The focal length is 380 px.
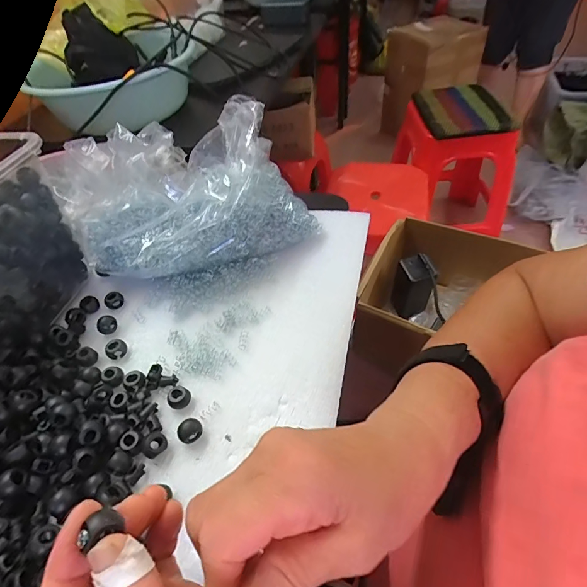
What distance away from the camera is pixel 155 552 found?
198 millimetres

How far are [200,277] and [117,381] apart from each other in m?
0.124

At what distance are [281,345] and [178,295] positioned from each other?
4.68 inches

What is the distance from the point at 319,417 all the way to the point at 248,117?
29.2 centimetres

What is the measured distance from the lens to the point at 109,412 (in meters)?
0.297

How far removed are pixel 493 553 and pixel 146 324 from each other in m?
0.314

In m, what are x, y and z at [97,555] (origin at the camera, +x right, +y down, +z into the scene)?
(-0.076, 0.102, 0.147)

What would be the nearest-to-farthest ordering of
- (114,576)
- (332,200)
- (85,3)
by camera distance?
(114,576) < (332,200) < (85,3)

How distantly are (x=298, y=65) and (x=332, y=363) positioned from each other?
1009 millimetres

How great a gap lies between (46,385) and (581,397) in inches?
14.35

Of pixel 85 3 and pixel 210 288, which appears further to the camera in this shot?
pixel 85 3

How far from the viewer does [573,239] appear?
1435 millimetres

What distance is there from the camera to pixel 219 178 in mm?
350

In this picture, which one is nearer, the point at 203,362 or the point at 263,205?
the point at 203,362

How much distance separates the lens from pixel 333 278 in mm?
386

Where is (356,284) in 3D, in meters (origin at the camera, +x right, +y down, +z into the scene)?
(0.063, -0.008, 0.378)

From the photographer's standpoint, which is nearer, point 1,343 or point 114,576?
point 114,576

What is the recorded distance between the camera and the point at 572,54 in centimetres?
192.9

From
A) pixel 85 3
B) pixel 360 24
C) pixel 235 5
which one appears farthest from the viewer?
pixel 360 24

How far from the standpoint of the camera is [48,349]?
1.088 feet

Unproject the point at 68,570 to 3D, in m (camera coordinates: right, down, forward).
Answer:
(-0.091, 0.113, 0.154)

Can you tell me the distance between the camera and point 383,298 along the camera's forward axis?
0.719 m

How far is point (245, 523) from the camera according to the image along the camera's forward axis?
0.154 m
